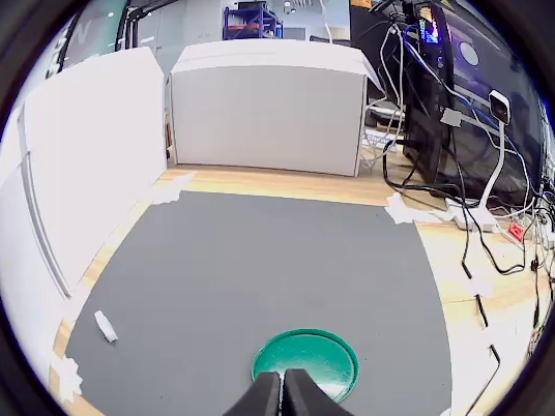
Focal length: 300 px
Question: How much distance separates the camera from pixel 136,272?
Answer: The depth is 29.1cm.

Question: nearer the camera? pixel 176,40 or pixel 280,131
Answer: Looks like pixel 280,131.

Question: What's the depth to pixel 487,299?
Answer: Around 23.7cm.

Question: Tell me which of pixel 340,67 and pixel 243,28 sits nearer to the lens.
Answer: Looks like pixel 340,67.

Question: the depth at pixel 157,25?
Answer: 289.2cm or so.

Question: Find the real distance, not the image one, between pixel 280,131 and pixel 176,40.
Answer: It's about 412.5cm.

